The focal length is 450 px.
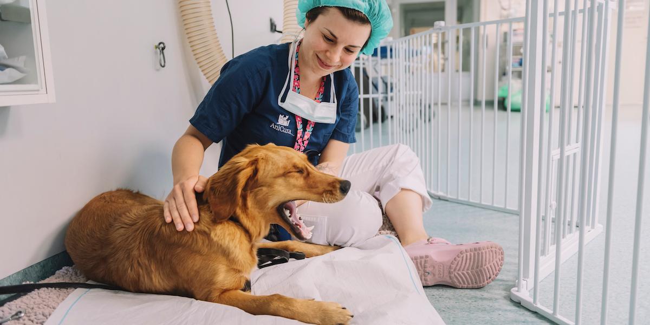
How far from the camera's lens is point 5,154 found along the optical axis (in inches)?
47.0

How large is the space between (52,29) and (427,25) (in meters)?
10.2

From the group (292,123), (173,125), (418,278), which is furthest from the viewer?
(173,125)

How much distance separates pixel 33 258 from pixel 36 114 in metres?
0.42

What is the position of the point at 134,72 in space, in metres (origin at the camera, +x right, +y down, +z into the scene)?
(-0.71, -0.34, 1.69)

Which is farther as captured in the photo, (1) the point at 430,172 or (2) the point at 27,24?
(1) the point at 430,172

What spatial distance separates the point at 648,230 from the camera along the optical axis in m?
2.12

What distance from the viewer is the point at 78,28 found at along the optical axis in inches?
56.3

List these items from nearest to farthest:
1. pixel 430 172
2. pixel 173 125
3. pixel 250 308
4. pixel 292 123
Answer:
pixel 250 308 → pixel 292 123 → pixel 173 125 → pixel 430 172

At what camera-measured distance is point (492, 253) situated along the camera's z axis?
1497 millimetres

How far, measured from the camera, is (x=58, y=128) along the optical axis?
136 cm

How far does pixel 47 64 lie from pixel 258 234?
0.68 meters

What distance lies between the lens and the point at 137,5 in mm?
1702

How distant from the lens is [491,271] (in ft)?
5.01

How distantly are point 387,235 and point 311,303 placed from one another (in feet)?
1.74

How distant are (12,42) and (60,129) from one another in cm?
34

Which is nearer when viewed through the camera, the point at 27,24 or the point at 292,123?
the point at 27,24

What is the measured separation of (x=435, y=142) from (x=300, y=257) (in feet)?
14.0

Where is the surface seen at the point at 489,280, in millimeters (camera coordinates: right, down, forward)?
(565, 406, 1553)

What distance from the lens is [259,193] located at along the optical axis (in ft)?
3.74

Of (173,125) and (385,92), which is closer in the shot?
(173,125)

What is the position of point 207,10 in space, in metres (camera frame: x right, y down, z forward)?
(-0.50, -0.65, 1.93)

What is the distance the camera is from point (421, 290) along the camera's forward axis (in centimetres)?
128
